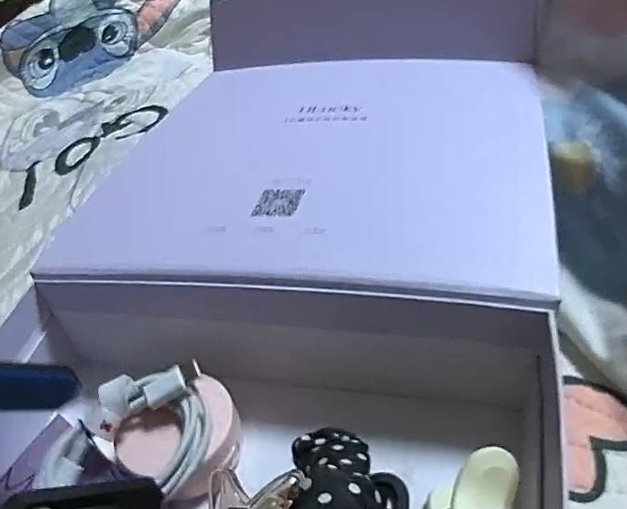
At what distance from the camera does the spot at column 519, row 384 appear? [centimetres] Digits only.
19.1
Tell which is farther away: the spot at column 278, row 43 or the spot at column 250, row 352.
spot at column 278, row 43
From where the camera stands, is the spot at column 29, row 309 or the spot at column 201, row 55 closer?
spot at column 29, row 309
